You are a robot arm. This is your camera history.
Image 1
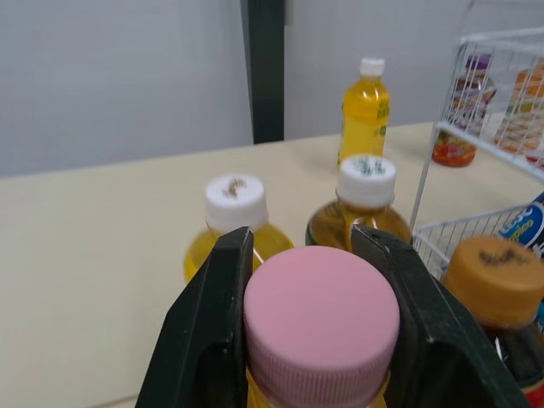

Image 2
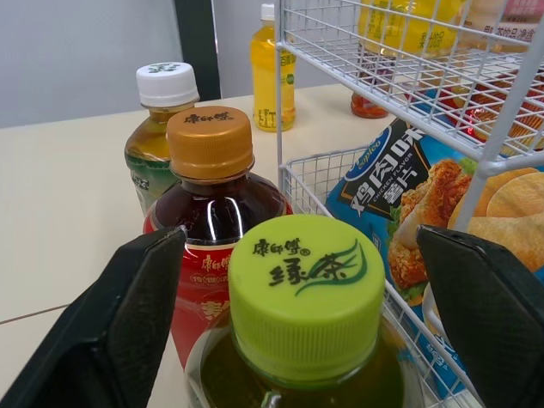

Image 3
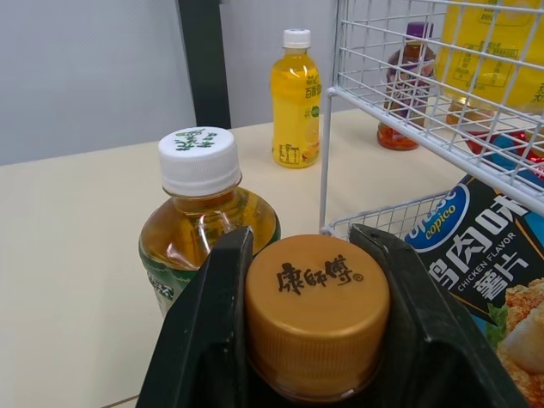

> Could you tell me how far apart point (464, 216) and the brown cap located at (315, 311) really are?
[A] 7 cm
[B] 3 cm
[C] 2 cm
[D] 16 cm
D
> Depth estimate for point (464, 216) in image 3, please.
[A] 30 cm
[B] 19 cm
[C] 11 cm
B
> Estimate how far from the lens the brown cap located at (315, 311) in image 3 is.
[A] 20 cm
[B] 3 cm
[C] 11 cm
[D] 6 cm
D
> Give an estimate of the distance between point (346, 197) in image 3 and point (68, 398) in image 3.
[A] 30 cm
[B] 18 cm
A
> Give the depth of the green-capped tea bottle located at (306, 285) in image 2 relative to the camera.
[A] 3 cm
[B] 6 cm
B
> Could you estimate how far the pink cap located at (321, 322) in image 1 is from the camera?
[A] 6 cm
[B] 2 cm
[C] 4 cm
A
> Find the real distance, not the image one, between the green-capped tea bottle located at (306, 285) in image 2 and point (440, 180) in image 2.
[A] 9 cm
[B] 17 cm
B
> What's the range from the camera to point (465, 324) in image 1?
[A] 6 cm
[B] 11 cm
A
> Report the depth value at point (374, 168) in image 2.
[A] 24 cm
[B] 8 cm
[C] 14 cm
A
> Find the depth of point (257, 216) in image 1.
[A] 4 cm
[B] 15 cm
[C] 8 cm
B
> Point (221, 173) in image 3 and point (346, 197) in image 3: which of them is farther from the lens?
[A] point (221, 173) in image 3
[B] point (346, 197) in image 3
B
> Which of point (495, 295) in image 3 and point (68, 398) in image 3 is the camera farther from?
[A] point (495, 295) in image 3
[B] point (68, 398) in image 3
B
